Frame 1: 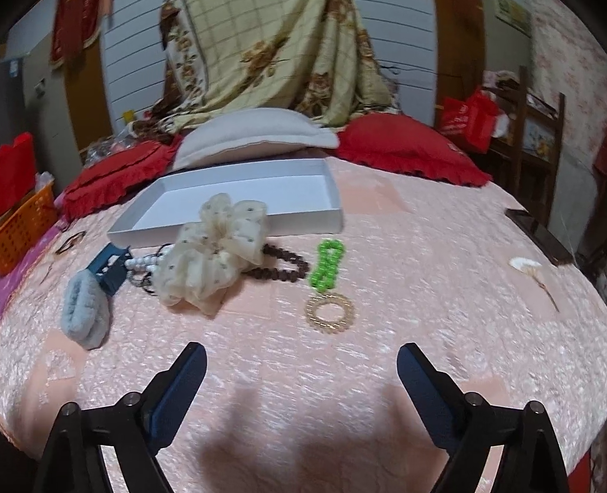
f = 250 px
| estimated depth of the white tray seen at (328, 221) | 29.9 cm |
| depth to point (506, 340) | 16.7 cm |
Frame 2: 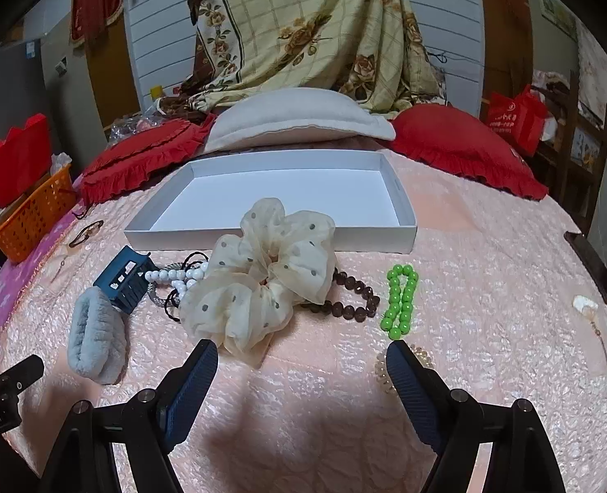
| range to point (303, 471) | 10.4 cm |
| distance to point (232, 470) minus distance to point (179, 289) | -10.2 cm |
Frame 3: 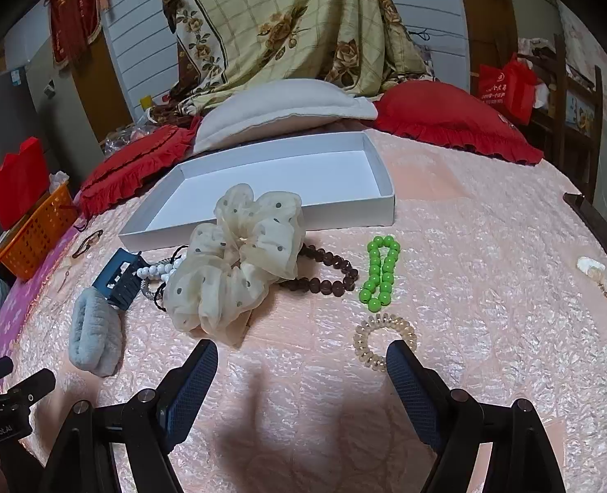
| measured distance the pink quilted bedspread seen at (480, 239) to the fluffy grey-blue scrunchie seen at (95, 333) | 36.5 cm |
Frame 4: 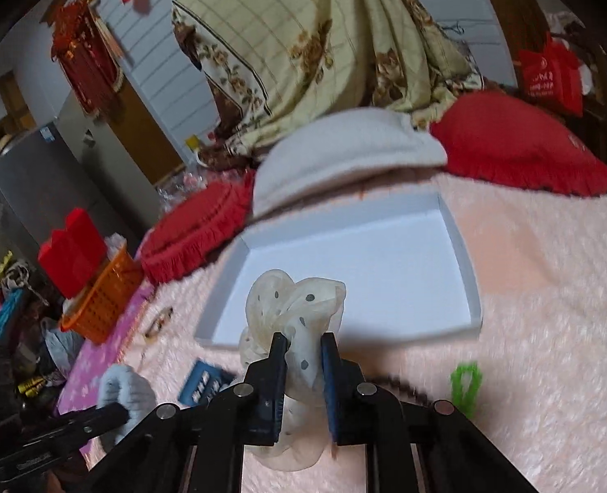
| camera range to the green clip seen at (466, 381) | 15.7 cm |
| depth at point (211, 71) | 79.7 cm |
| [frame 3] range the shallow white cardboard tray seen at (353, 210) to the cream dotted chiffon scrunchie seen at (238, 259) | 11.6 cm |
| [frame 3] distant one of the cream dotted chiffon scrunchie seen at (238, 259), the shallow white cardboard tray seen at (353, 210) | The shallow white cardboard tray |
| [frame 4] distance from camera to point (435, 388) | 16.7 cm |
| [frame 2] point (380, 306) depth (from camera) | 19.7 cm |
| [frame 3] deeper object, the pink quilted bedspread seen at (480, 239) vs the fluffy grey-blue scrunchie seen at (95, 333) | The pink quilted bedspread |
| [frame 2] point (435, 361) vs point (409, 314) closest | Point (435, 361) |
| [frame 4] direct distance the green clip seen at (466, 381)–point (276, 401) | 18.1 cm |
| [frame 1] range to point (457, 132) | 95.0 cm |
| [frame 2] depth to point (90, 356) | 12.6 cm |
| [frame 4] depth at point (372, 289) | 27.8 cm |
